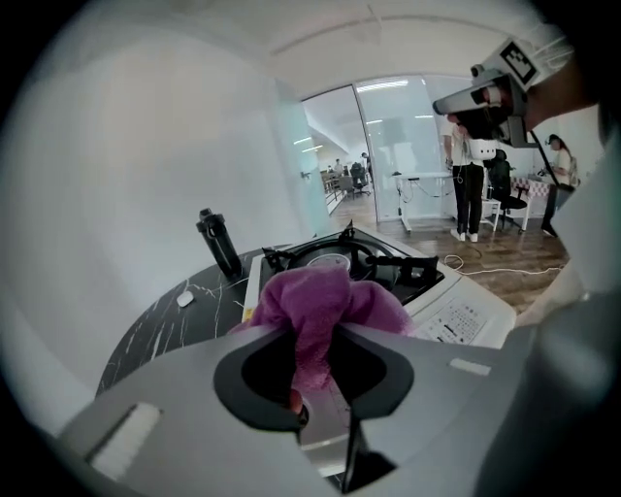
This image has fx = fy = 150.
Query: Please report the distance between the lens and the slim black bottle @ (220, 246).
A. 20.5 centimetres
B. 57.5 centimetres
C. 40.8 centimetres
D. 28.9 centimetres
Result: C
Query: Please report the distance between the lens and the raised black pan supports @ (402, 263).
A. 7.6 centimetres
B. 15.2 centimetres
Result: B
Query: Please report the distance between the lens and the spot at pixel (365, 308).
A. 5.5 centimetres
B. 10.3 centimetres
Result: B
